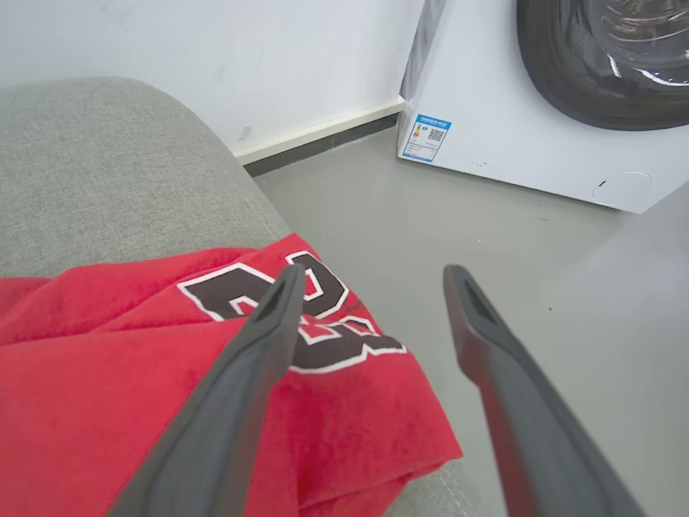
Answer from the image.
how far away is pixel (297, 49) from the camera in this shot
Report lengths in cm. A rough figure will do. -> 54 centimeters.
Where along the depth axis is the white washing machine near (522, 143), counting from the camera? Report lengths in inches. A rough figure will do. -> 29 inches.
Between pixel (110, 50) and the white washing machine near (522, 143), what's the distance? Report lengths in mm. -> 726 millimeters.
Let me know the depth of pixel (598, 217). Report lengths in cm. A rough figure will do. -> 80 centimeters.
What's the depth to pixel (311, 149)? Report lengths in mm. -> 766 millimeters.
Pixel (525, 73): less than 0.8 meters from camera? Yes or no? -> Yes.
